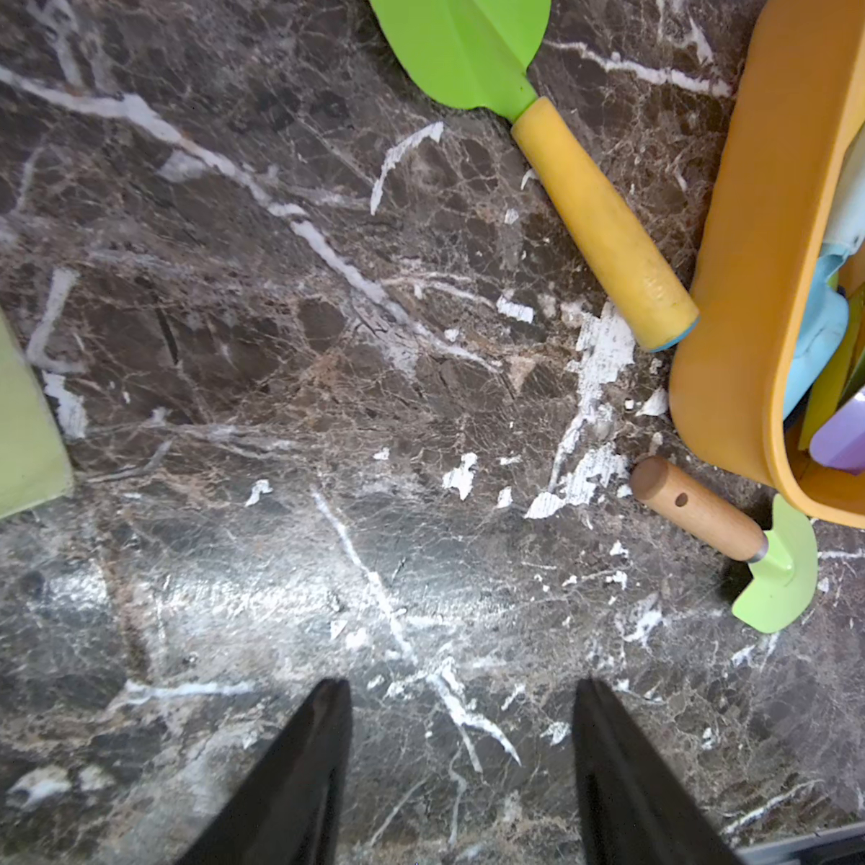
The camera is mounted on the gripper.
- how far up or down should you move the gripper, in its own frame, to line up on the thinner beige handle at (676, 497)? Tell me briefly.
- The gripper should go 4.1 cm down.
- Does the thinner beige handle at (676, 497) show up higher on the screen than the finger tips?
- Yes.
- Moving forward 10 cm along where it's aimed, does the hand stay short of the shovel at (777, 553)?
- yes
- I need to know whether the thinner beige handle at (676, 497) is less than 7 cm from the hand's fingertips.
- no
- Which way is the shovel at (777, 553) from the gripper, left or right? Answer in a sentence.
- The side of the gripper that the shovel at (777, 553) is on is the right.
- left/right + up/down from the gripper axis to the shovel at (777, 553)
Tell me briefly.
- Go 18.2 cm right and 9.6 cm down.
